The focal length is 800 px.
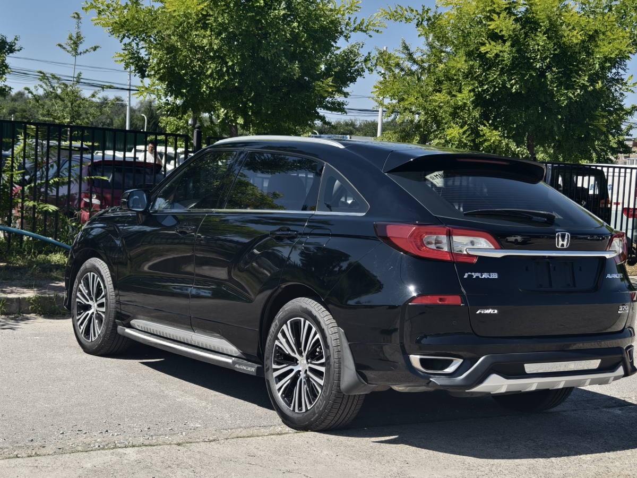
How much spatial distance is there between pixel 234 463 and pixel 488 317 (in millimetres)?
1522

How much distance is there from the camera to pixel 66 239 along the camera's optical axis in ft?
35.3

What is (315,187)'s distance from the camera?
195 inches

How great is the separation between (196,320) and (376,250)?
172 centimetres

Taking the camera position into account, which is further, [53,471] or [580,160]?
[580,160]

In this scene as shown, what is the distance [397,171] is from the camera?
4621 millimetres

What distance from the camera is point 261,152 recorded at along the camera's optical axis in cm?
553

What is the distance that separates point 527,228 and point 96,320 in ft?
12.4

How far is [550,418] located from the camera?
5.42 metres

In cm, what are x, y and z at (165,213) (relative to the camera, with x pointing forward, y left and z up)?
(604, 116, 19)

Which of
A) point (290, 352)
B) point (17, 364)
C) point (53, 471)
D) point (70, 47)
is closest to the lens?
point (53, 471)

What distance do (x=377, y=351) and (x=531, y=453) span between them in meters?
1.14

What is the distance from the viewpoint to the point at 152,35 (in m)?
14.6

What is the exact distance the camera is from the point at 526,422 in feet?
17.4

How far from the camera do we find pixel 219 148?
236 inches

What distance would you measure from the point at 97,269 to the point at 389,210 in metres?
3.09

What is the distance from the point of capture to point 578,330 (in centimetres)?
448

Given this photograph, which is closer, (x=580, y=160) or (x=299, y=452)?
(x=299, y=452)

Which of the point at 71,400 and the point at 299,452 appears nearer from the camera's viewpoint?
the point at 299,452

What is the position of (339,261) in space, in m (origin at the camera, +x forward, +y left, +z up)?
(4.48, -0.12, -0.12)

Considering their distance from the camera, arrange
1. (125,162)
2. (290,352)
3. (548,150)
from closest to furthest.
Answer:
(290,352)
(125,162)
(548,150)

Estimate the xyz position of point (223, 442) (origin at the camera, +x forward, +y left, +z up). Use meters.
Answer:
(4.48, 0.53, -1.14)

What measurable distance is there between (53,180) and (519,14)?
7.50 meters
